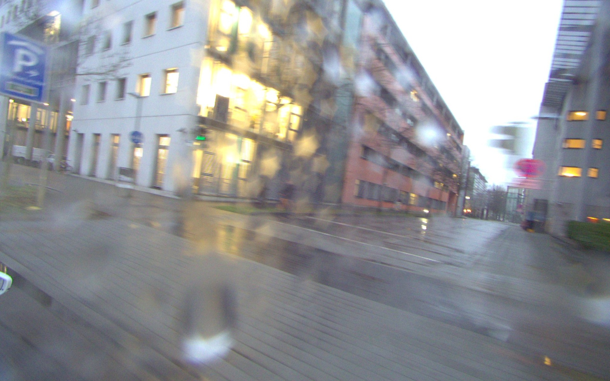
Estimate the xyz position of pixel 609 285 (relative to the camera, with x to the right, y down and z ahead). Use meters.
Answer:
(7.34, 2.02, 7.60)

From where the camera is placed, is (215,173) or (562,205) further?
(562,205)

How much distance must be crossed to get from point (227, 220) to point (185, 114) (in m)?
7.67

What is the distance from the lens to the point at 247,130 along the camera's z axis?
19.0m

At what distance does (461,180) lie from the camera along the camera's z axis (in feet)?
132

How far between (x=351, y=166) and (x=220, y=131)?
53.8ft

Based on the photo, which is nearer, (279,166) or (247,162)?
(247,162)

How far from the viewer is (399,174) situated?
43.0 metres

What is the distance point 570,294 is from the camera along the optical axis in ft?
21.8

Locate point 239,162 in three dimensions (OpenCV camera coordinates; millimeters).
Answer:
(-4033, -2126, 18867)

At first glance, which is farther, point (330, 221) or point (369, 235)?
point (330, 221)

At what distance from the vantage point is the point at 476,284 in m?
6.58

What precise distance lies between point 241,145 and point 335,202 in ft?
41.9

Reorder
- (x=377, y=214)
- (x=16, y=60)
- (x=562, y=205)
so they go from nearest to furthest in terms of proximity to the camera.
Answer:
(x=16, y=60)
(x=377, y=214)
(x=562, y=205)

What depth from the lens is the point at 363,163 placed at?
109 ft

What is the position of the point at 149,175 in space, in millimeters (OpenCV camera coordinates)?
(-8831, -1304, 17637)

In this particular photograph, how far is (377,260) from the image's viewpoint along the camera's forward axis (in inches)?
316

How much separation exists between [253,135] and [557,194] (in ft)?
113

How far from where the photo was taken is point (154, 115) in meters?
17.7

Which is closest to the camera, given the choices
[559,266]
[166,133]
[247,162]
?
[559,266]

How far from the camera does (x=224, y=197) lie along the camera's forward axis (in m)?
18.2

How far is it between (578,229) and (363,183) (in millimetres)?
20194

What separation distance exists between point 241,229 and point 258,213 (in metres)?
3.96
